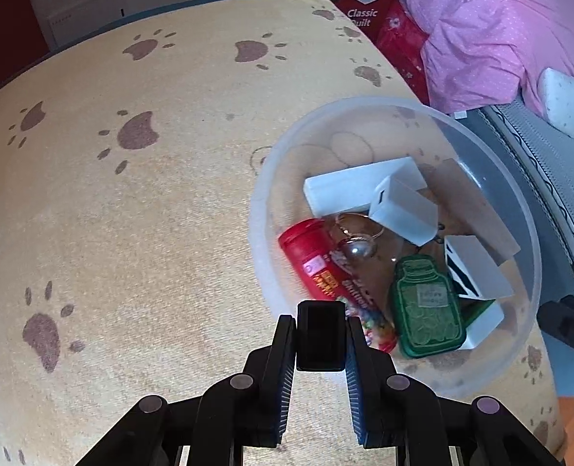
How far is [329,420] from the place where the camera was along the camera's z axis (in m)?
0.160

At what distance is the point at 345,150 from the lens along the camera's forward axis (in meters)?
0.233

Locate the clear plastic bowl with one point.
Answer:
(267, 170)

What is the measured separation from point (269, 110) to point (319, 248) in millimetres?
140

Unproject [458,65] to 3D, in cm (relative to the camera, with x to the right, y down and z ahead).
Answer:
(61.0, -63.1, 84.4)

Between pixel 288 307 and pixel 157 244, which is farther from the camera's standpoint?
pixel 157 244

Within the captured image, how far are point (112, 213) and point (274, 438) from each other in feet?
0.643

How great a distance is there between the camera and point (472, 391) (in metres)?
0.140

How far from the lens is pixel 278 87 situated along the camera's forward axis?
0.834ft

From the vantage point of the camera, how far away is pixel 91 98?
0.777ft

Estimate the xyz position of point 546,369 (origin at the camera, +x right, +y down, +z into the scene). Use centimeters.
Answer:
(23.5, 12.4, 17.6)

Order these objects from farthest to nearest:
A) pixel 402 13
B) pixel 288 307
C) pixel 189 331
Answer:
pixel 402 13 > pixel 189 331 > pixel 288 307

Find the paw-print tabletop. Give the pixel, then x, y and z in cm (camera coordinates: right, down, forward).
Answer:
(98,219), at (-14.3, -1.2, 19.4)

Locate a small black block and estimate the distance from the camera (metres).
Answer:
(320, 335), 0.108 metres

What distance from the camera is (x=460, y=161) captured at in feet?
0.780

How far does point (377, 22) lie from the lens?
3.481ft

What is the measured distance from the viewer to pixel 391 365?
0.270 feet

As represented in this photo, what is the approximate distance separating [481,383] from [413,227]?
0.114m

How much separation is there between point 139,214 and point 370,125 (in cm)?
20.1
